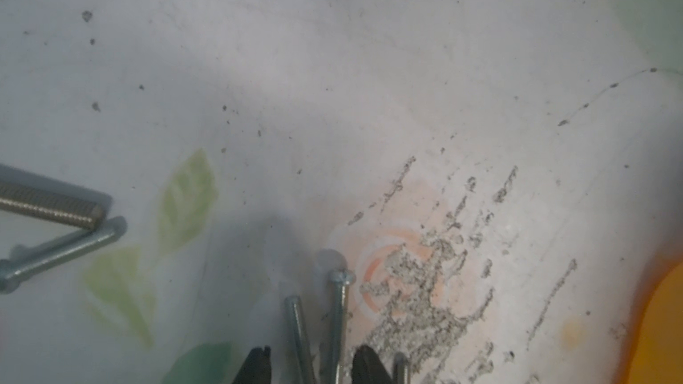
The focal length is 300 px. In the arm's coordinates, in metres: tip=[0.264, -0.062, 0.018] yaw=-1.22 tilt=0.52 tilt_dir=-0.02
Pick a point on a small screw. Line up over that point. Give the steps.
Small screw: at (7, 272)
Where the gripper would land: (305, 336)
Offset right in the image ≈ -0.088 m
Offset up in the image ≈ 0.026 m
Image right, in the arm's axes = (cos(yaw), sin(yaw)) = (cos(-1.22), sin(-1.22)) = (0.344, -0.939)
Image up, in the arm's axes = (-sin(yaw), cos(yaw)) = (0.939, 0.344)
Move = offset right × image right + offset up × image up = -0.088 × (0.344, -0.939) + 0.026 × (0.939, 0.344) = (-0.006, 0.092) m
Target = tip + move = (0.264, -0.062) + (-0.006, 0.092) = (0.258, 0.030) m
Distance to move = √((-0.006)² + 0.092²) = 0.092 m
Lined up to begin with (within 0.02 m)? 0.092 ≥ 0.02, so no
